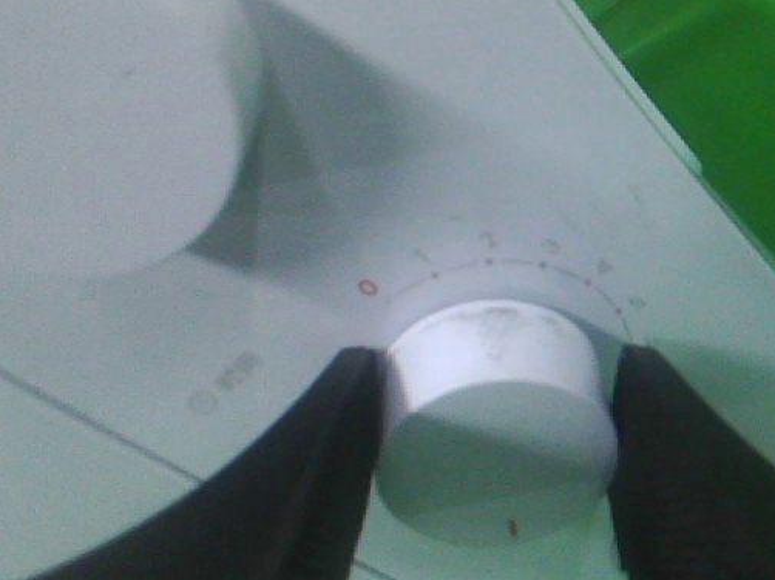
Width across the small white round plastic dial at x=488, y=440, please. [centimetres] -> 3.1cm
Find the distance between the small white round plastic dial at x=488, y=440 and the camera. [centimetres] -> 10.6cm
